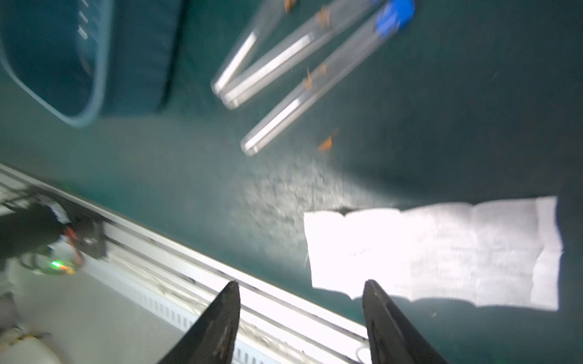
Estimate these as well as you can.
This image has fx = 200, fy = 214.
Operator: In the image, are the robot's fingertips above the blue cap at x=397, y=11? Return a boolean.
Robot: False
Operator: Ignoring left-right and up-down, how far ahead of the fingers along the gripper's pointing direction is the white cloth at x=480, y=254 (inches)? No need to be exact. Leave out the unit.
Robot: 2
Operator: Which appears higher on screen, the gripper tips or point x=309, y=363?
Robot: The gripper tips
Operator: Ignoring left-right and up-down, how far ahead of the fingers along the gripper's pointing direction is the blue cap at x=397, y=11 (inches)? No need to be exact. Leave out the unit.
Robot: 4
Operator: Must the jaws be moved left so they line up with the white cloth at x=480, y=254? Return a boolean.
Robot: False
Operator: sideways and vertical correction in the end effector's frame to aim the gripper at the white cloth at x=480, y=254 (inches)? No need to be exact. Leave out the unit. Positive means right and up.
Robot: 5, -1
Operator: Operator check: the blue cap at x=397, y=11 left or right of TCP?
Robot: right
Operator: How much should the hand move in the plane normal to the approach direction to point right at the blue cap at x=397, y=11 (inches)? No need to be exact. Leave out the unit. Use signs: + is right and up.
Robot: 3, 5
